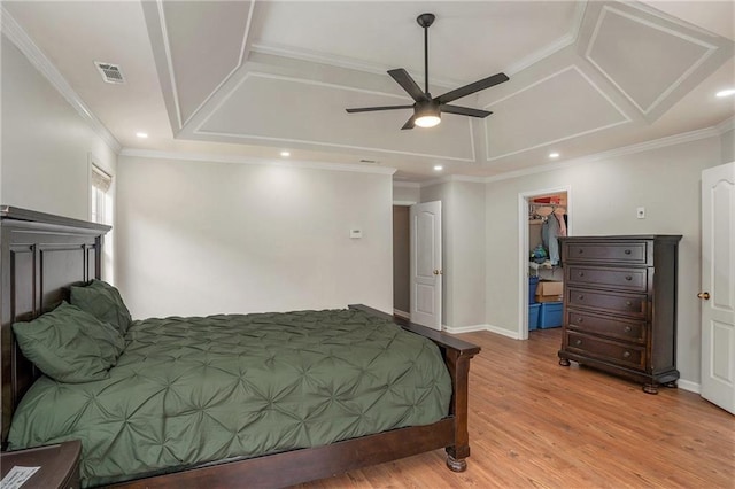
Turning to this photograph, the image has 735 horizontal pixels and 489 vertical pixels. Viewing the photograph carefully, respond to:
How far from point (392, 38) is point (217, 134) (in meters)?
1.90

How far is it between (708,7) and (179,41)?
275 cm

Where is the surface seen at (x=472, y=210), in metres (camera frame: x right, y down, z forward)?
(1.61, -0.52, 5.88)

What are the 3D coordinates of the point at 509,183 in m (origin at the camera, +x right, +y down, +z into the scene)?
(2.05, -0.89, 5.54)

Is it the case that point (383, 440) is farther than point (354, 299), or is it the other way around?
point (354, 299)

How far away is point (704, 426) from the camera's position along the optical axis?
9.30 ft

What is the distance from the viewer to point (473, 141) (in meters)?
4.79

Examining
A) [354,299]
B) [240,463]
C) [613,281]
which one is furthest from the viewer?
[354,299]

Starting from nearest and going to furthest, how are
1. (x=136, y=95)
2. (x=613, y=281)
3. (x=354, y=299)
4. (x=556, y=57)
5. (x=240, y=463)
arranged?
(x=240, y=463)
(x=136, y=95)
(x=556, y=57)
(x=613, y=281)
(x=354, y=299)

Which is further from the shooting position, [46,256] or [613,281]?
[613,281]

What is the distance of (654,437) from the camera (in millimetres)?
2652

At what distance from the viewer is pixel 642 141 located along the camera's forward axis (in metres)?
3.87

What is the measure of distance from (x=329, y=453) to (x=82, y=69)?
2.61m

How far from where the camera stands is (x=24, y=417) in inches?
61.6

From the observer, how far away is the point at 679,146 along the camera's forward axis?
367cm

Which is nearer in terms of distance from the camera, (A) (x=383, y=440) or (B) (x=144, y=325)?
(A) (x=383, y=440)

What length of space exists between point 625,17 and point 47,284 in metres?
3.86

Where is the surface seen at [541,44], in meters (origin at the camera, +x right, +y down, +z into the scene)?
(1.39, -1.60, 3.06)

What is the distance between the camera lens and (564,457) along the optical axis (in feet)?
7.92

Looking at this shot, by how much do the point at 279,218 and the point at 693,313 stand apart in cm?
436

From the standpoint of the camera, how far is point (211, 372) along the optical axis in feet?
6.18

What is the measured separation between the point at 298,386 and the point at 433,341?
0.95 meters

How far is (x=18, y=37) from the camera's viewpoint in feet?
6.15
